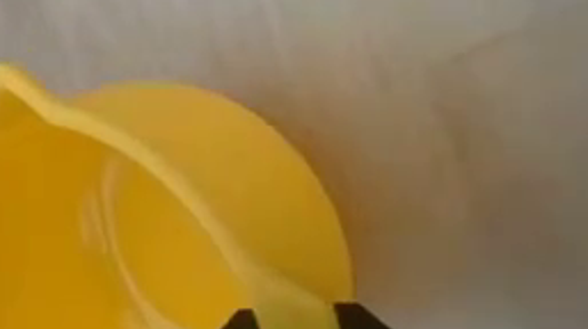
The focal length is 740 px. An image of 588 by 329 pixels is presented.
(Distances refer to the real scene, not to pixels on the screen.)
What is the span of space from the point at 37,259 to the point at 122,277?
0.018m

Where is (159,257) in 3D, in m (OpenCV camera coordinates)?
(-0.027, 0.018, 0.141)

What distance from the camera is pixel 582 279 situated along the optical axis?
10.8 cm

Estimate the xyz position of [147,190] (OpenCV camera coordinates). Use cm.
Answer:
(-2.8, 0.5, 13.7)

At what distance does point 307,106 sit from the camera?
5.22 inches

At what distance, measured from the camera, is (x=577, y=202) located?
105mm

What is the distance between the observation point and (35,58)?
0.619 ft

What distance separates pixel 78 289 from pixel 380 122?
0.066 m

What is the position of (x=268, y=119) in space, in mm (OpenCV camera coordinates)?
(-5, -8, 139)

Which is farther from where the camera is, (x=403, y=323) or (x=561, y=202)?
(x=403, y=323)

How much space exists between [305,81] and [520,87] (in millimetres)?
38

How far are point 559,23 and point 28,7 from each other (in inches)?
5.25

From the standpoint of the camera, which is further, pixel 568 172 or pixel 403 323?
pixel 403 323

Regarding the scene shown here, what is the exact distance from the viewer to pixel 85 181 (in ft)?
0.438

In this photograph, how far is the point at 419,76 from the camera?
0.381ft

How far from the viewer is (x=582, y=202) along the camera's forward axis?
10.5 cm

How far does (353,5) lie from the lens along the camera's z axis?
0.120 metres

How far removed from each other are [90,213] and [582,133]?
3.38 inches

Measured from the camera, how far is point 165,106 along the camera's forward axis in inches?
4.16

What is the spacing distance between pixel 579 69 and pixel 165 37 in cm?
8.3
